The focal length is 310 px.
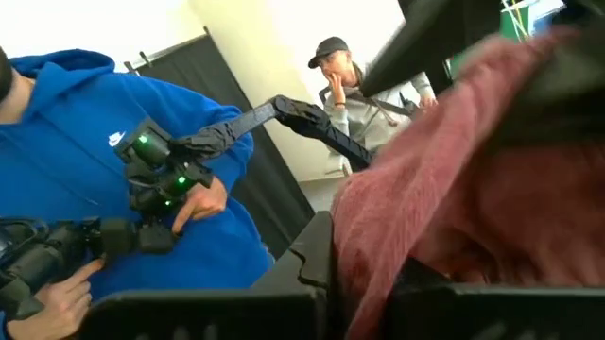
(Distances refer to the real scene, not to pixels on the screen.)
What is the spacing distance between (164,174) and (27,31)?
1.764 meters

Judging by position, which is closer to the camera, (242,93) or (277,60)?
(242,93)

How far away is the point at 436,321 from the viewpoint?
0.136 ft

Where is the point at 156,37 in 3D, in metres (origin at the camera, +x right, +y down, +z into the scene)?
(-0.983, -0.867, 1.985)

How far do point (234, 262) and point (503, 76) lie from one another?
735 mm

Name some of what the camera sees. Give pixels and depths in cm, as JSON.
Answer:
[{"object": "blue hoodie", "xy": [65, 123], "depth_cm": 59.8}]

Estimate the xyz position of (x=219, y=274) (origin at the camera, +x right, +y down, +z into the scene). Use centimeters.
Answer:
(-20.4, 24.4, 71.7)

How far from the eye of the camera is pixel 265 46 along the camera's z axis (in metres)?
2.840

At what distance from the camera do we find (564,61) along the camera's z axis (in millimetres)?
96

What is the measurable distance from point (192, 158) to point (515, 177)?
1.751 ft

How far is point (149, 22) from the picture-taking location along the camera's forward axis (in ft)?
6.572

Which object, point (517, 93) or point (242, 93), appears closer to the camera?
point (517, 93)

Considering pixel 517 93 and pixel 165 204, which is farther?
pixel 165 204

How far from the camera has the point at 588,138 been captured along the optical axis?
0.114 m

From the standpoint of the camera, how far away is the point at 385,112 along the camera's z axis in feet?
5.320

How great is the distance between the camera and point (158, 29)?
79.38 inches

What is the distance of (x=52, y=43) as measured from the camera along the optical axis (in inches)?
64.74

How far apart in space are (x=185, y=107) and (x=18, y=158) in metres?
0.340
